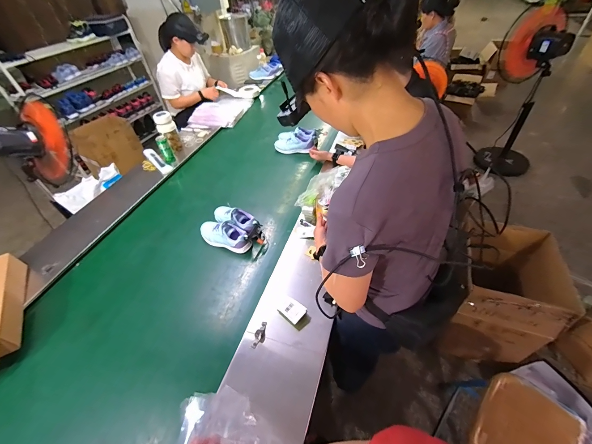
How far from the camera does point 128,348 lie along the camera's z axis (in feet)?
2.64

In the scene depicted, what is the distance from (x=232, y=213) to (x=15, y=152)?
1259mm

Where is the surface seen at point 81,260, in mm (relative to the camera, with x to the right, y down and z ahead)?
(-855, 155, 1067)

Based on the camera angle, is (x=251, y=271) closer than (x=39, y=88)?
Yes

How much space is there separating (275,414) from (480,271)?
1.14m

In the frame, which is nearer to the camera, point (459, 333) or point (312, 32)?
point (312, 32)

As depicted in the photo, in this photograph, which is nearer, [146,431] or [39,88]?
[146,431]

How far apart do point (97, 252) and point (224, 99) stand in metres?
1.36

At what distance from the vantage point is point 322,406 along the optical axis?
1205 mm

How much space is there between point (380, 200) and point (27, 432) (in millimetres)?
1029

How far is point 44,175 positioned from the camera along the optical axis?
1.48 metres

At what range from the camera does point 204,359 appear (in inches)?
30.19

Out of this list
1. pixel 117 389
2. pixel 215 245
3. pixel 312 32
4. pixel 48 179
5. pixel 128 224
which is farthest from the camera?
pixel 48 179

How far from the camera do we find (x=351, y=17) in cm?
36.6

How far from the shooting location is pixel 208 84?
2.00 m

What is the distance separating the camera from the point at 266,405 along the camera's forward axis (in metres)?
0.67

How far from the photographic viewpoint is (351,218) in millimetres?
418

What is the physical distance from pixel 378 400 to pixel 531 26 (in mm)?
2333

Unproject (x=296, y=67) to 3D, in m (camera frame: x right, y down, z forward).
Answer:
(0.002, -0.248, 0.430)

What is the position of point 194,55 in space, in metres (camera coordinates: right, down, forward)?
(-0.694, -1.145, 1.838)

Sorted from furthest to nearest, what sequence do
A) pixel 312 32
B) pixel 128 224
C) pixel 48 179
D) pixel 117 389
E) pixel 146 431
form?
1. pixel 48 179
2. pixel 128 224
3. pixel 117 389
4. pixel 146 431
5. pixel 312 32

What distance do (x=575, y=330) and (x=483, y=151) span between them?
59.43 inches

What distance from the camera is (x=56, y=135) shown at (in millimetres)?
1474
